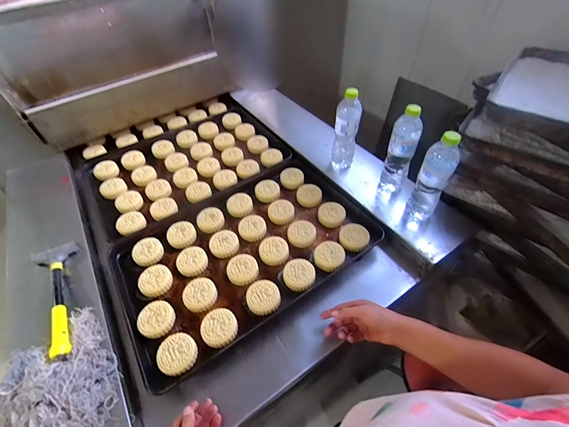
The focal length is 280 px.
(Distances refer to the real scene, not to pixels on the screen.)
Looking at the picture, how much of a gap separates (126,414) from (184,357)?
119 millimetres

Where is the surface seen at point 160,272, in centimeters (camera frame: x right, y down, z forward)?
(-29.3, 13.9, 66.2)

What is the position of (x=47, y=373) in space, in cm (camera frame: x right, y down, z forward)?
(-40.4, 27.3, 48.0)

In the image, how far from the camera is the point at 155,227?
748 mm

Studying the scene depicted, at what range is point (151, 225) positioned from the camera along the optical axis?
753mm

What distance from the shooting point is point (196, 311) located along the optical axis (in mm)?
605

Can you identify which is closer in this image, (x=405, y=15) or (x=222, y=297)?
(x=222, y=297)

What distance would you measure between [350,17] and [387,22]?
214mm

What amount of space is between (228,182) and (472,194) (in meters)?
0.716

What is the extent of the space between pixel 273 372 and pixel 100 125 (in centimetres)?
95.0

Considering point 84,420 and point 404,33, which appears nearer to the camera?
point 84,420

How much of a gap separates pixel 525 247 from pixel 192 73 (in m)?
1.183

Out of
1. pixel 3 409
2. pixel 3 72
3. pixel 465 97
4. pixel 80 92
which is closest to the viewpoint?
pixel 3 409

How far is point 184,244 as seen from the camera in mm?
720

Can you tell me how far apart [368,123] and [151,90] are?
113.1 centimetres

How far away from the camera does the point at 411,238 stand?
2.280 feet

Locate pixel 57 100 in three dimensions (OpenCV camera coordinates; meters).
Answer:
(-0.694, -0.343, 0.859)

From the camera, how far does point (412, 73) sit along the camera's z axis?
1.290 metres

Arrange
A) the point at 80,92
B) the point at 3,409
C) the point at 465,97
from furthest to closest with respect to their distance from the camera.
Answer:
the point at 465,97
the point at 80,92
the point at 3,409

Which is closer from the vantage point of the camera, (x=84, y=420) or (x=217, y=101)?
(x=84, y=420)

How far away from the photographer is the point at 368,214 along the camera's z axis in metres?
0.732

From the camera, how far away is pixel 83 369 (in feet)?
1.623

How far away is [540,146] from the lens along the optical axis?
26.13 inches
